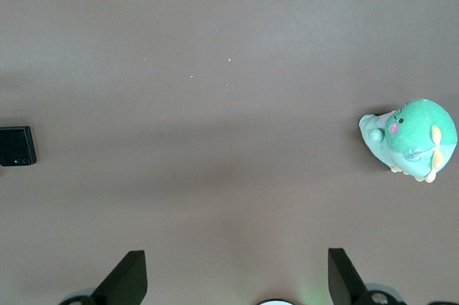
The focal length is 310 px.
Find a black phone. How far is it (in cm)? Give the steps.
Pixel: (17, 143)
Opposite edges: (16, 127), (18, 165)
Apparent size = √((18 - 16)² + (165 - 127)²) = 38 px
Physical size ≈ 8.3 cm
Depth = focal length × physical size / apparent size = 310 × 8.3 / 38 = 67.7 cm
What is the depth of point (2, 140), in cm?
64.1
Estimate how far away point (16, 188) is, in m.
0.685
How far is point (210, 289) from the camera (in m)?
0.735
